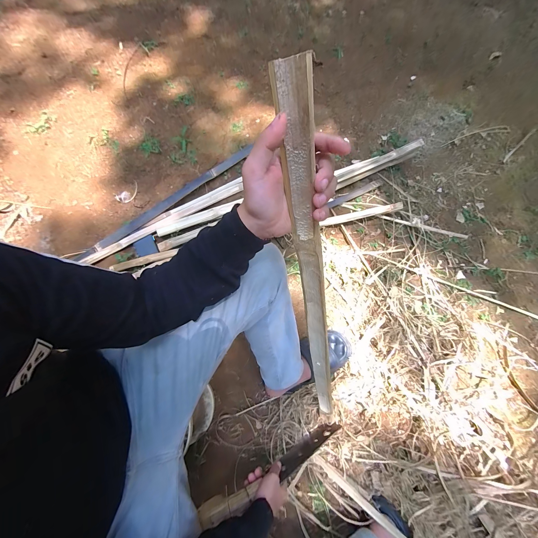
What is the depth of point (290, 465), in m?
0.54
